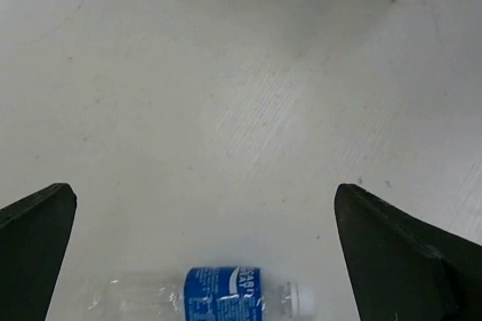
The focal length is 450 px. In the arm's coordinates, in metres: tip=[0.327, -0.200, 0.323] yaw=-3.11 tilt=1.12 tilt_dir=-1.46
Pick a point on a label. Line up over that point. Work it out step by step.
Label: at (223, 296)
Going straight down, the gripper lands at: (273, 230)
Error right in the picture ≈ -0.042 m
Error up in the picture ≈ -0.059 m
Picture right, in the arm's axes = (cos(yaw), sin(yaw)) = (cos(-3.11), sin(-3.11)) = (-1.000, -0.032)
Picture up, in the arm's axes = (-sin(yaw), cos(yaw)) = (0.032, -1.000)
Move = error right × picture right + error up × picture up = -0.042 × (-1.000, -0.032) + (-0.059) × (0.032, -1.000) = (0.040, 0.060) m
New position = tip + move = (0.327, -0.200) + (0.040, 0.060) = (0.367, -0.140) m
Length of the move = √(0.040² + 0.060²) = 0.072 m
Lined up to begin with (within 0.02 m)? 0.072 ≥ 0.02, so no
